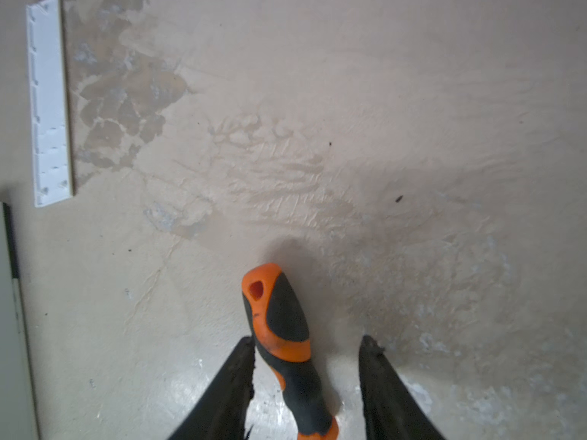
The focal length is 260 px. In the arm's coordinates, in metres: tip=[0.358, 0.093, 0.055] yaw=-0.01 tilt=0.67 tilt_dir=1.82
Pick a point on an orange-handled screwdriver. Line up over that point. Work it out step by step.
Orange-handled screwdriver: at (276, 317)
Where the gripper would land: (318, 326)
Error right in the picture ≈ -0.014 m
Error up in the picture ≈ 0.009 m
Picture right, in the arm's axes = (cos(yaw), sin(yaw)) = (cos(-0.01), sin(-0.01)) = (1.000, -0.010)
Picture up, in the arm's axes = (-sin(yaw), cos(yaw)) = (0.010, 1.000)
Move = error right × picture right + error up × picture up = -0.014 × (1.000, -0.010) + 0.009 × (0.010, 1.000) = (-0.014, 0.009) m
New position = tip + move = (0.358, 0.093) + (-0.014, 0.009) = (0.344, 0.102) m
Length of the move = √((-0.014)² + 0.009²) = 0.017 m
Lined up before moving (within 0.02 m)? 0.017 < 0.02, so yes
